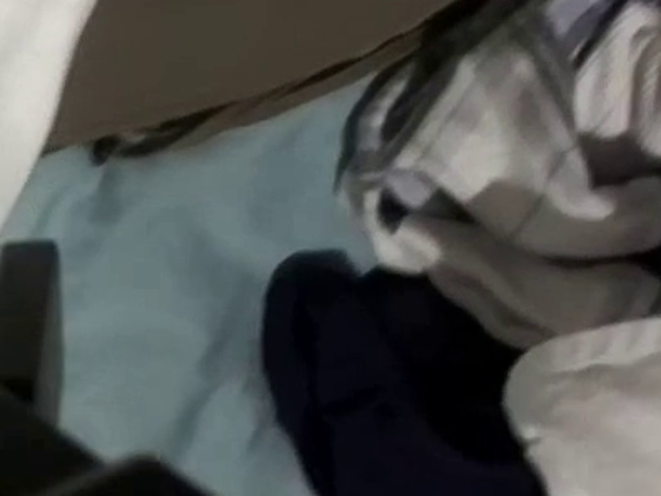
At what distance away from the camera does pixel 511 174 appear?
1.303 feet

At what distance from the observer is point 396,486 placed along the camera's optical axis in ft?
1.488

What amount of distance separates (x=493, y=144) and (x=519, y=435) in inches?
3.59

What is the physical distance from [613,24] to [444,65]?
53 millimetres

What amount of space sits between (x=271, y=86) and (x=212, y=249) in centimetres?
6.6

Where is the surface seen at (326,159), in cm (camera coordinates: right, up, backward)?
(-0.2, 3.1, -42.4)

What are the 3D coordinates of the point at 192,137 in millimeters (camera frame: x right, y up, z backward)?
(-45, 36, -398)

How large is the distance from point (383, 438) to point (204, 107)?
0.135 meters

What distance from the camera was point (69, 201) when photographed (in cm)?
39.8

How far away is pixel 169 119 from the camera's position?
395 mm

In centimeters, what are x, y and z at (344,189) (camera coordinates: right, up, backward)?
(0.4, 2.0, -42.7)

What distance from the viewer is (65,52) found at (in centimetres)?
30.5

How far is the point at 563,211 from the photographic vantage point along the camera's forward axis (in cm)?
39.1

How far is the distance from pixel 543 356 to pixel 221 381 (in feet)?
0.459

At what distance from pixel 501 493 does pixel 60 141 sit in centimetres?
19.2

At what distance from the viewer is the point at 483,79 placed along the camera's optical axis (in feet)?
1.298

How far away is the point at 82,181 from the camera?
396mm

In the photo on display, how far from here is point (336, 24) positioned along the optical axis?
1.273ft
